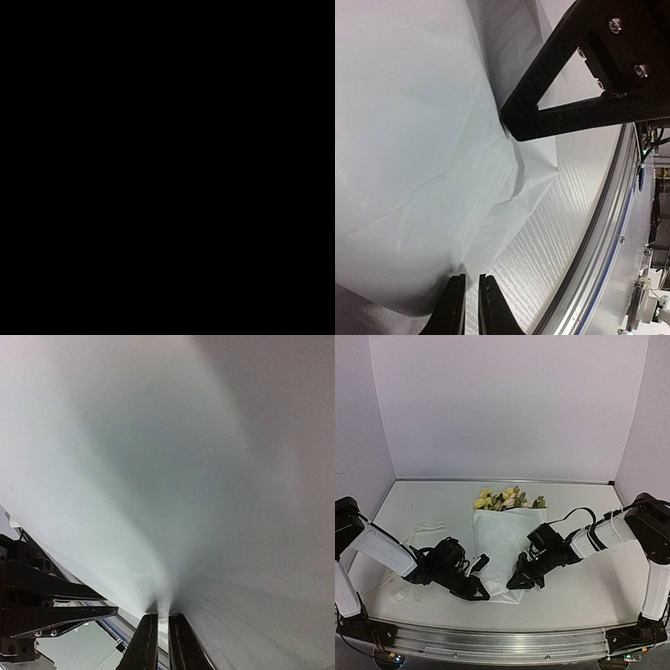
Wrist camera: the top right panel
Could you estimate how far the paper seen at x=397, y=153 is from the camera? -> 7.6 cm
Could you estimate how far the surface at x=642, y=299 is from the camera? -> 64.3 cm
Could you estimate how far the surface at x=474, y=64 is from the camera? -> 10.1 cm
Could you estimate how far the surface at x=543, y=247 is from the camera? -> 15.2 cm
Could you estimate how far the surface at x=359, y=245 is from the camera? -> 6.5 cm
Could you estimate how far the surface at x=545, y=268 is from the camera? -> 15.7 cm
